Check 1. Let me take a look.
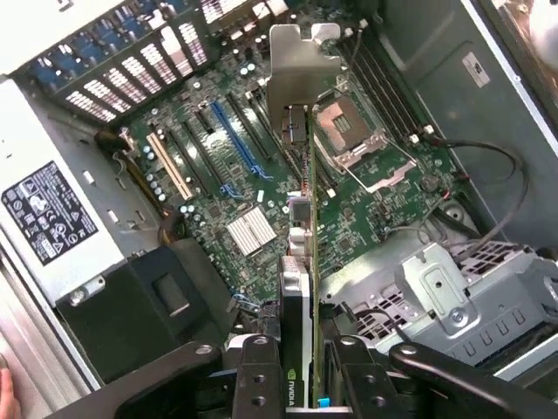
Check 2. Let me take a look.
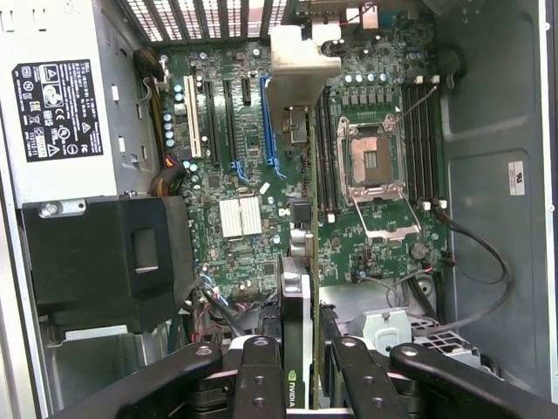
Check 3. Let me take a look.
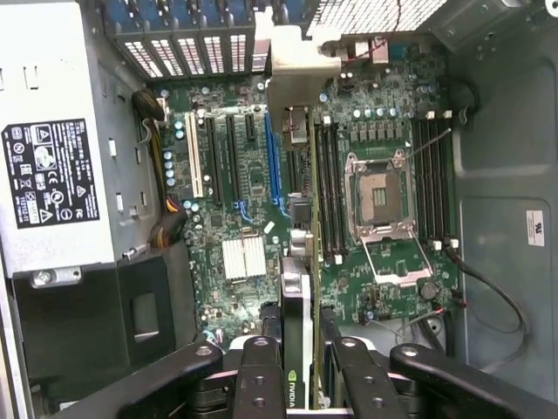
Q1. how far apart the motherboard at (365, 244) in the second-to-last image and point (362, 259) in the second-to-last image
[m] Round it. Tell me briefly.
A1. Best guess: 0.02 metres.

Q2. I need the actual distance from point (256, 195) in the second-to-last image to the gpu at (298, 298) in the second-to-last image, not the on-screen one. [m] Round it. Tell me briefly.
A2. approx 0.27 metres

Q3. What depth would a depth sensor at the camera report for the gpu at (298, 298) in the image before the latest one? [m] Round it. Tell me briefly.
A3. Maybe 0.13 metres.

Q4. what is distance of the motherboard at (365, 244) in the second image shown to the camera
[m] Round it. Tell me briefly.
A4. 0.41 metres.

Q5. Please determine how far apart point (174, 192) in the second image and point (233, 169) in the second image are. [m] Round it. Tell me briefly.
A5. Just about 0.07 metres.

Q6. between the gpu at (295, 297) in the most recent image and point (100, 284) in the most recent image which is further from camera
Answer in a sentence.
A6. That's point (100, 284) in the most recent image.

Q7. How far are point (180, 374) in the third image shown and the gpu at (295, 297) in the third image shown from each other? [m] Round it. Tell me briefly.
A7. Looks like 0.05 metres.

